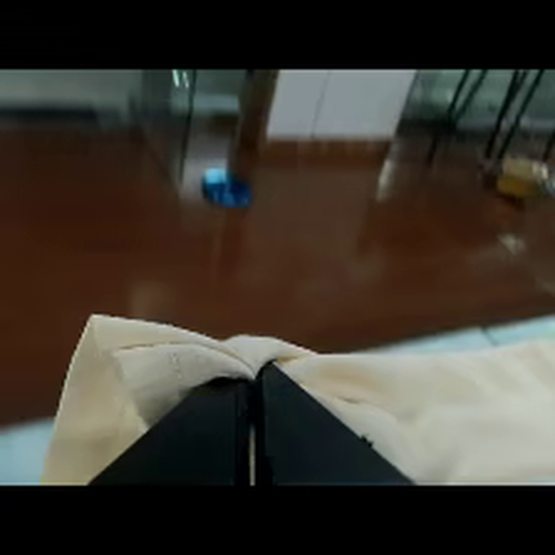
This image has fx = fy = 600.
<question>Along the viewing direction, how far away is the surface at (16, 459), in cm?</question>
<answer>Approximately 70.2 centimetres.</answer>
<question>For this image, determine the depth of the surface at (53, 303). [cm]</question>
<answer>I'd say 89.9 centimetres.</answer>
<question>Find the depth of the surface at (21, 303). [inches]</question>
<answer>That's 34.7 inches.</answer>
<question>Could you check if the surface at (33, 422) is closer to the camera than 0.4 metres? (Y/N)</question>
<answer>N</answer>
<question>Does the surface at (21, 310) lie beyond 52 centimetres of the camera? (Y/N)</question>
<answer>Y</answer>
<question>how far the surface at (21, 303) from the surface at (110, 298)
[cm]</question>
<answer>Roughly 13.2 centimetres.</answer>
